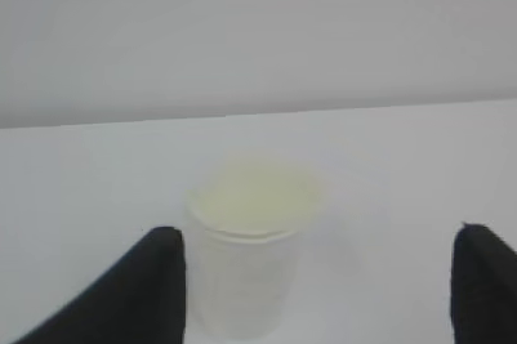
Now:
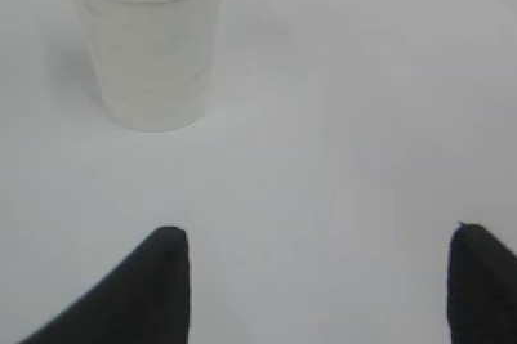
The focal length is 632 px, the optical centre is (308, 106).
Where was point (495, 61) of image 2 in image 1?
out of view
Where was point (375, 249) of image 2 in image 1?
out of view
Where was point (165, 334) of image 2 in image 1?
on the gripper
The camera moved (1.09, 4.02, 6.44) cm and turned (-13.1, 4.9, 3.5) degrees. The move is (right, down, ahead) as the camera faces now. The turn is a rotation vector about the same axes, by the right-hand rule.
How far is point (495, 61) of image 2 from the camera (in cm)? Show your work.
Same point in image 1: out of view, so can't triangulate
Depth ≈ 38.7 cm
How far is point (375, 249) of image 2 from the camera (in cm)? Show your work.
Same point in image 1: out of view, so can't triangulate
Depth ≈ 26.9 cm
